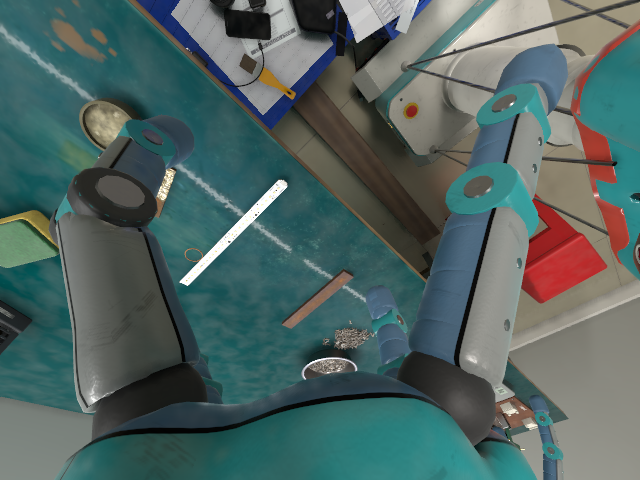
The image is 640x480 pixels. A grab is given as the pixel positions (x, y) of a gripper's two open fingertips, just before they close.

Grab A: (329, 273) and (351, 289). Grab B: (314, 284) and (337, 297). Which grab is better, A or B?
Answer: B

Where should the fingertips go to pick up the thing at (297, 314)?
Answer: [[305, 295], [324, 305]]

